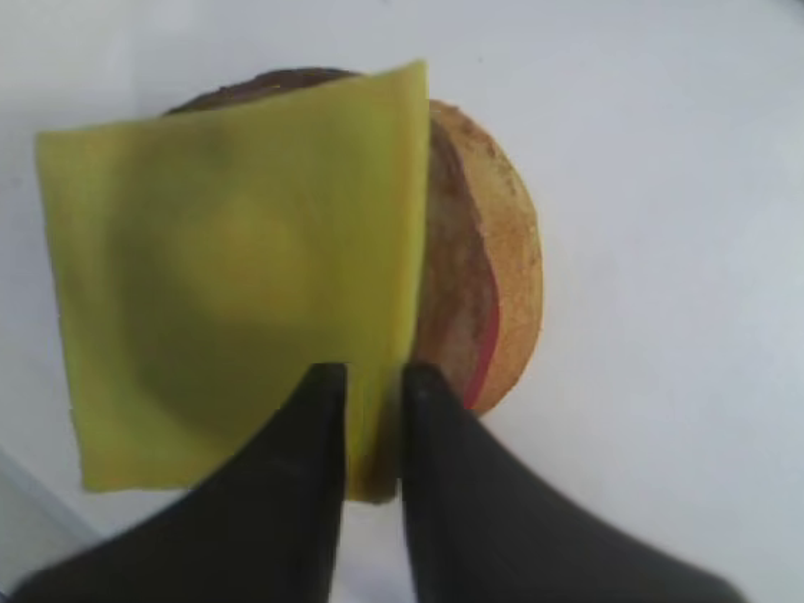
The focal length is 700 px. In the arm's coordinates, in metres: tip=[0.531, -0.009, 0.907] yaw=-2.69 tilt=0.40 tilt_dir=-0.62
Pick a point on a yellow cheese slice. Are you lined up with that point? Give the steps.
Yellow cheese slice: at (227, 266)
Spot straight below the gripper: (382, 406)
Gap right in the image ≈ -0.034 m
Gap up in the image ≈ 0.026 m
Image right, in the arm's axes = (cos(yaw), sin(yaw)) = (cos(-2.69), sin(-2.69)) = (-0.900, -0.436)
Image up, in the arm's axes = (-sin(yaw), cos(yaw)) = (0.436, -0.900)
Move = gap right × image right + gap up × image up = -0.034 × (-0.900, -0.436) + 0.026 × (0.436, -0.900) = (0.042, -0.009) m
New position = tip + move = (0.531, -0.009) + (0.042, -0.009) = (0.573, -0.018) m
Distance to move = √(0.042² + (-0.009)²) = 0.043 m
Lined up (within 0.02 m)? 0.043 ≥ 0.02, so no
